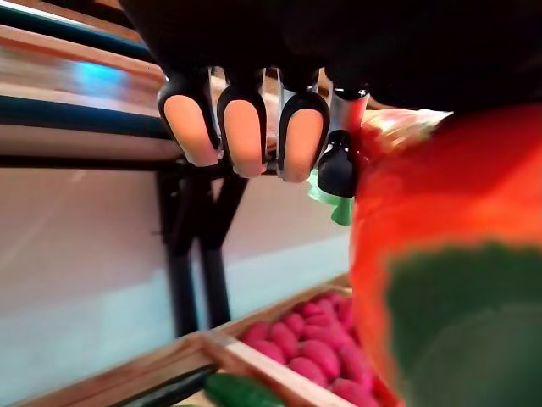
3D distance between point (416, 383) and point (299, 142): 90 mm
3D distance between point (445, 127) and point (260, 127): 61 mm
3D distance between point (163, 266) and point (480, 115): 572 mm
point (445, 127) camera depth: 77 mm
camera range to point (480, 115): 71 mm
